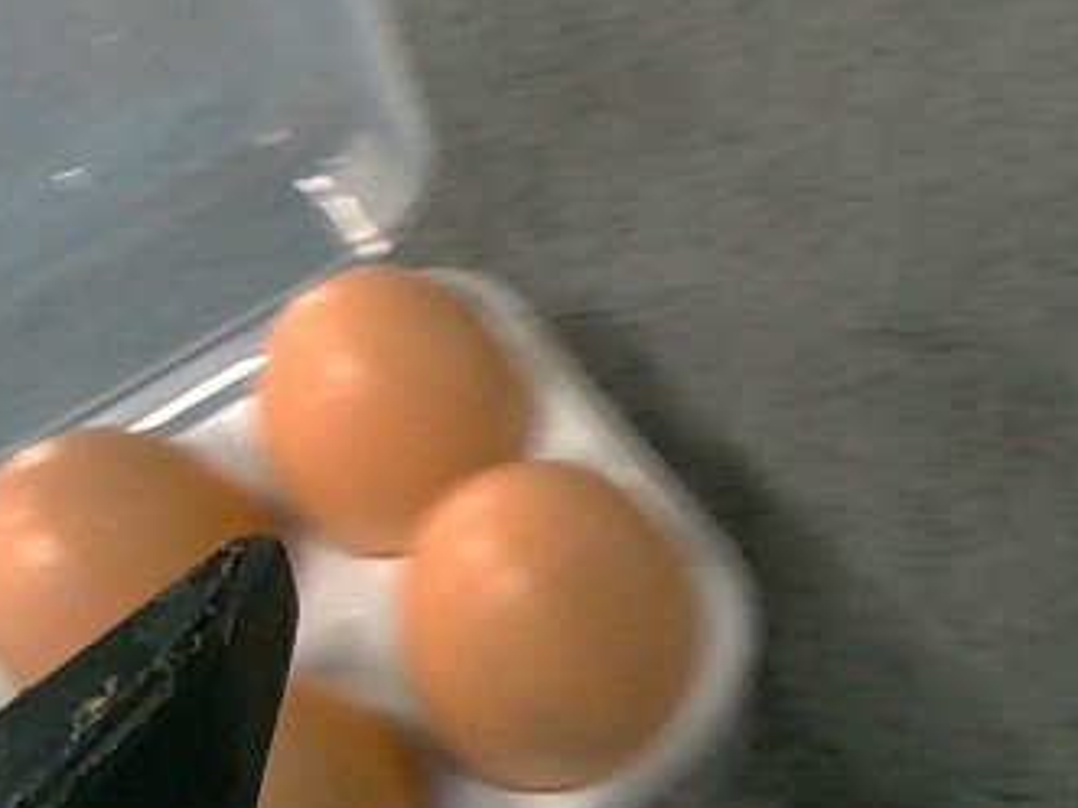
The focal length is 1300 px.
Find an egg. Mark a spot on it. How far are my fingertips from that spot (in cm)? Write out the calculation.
Where the fingertips would meet: pixel (794, 588), depth ≈ 10.0 cm
Egg: pixel (548, 597), depth ≈ 16.9 cm
Ahead = object depth - fingertip depth = 16.9 - 10.0 = 6.9 cm
Right of the fingertips ≈ -2.7 cm
Down from the fingertips ≈ 1.7 cm
Total distance = √(ahead² + right² + down²) = √(6.9² + (-2.7)² + 1.7²) = 7.6 cm
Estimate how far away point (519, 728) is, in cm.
16.8
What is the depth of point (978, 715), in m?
0.209
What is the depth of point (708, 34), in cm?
32.7
